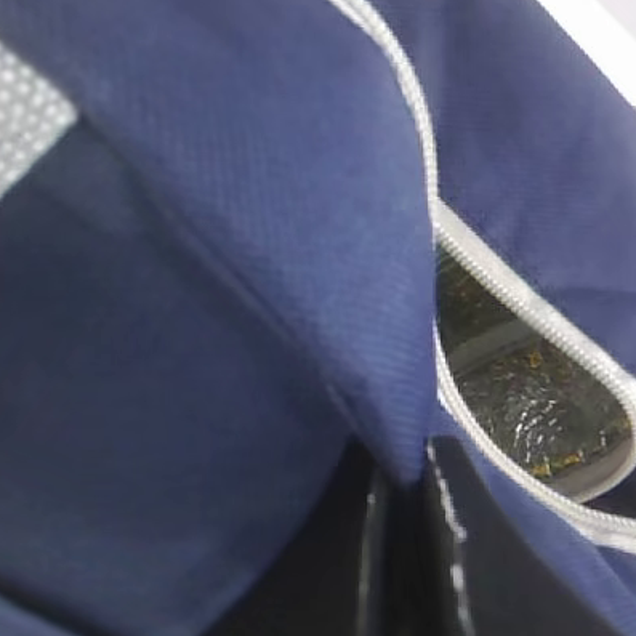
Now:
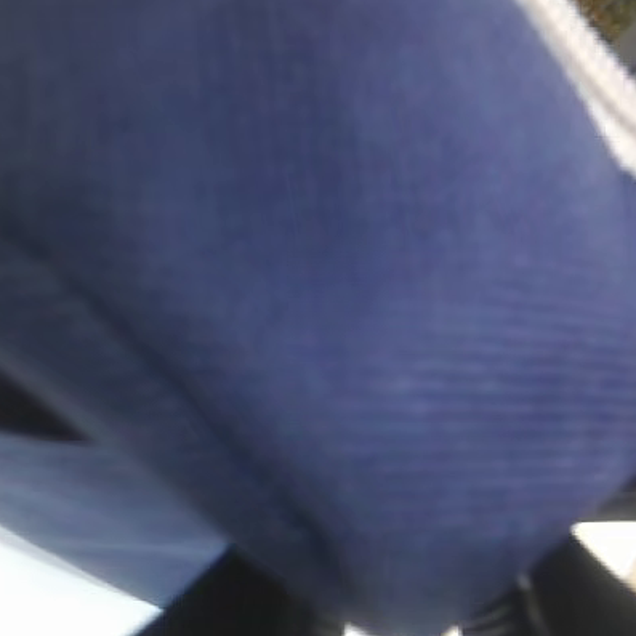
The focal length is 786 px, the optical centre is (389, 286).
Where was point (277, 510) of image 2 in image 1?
on the gripper
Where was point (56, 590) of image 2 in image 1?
out of view
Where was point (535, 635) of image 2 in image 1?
on the gripper
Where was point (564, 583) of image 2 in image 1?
on the gripper
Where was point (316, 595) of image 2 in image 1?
on the gripper
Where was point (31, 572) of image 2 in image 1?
out of view
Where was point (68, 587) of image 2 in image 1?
out of view
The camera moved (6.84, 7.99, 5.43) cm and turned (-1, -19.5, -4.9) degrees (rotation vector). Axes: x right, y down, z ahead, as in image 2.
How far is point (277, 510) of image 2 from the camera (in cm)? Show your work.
Match in image 1: it moves with the camera, so can't triangulate
Estimated depth: about 7.0 cm
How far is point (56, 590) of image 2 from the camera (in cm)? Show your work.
Match in image 1: out of view, so can't triangulate
Estimated depth: about 20.1 cm
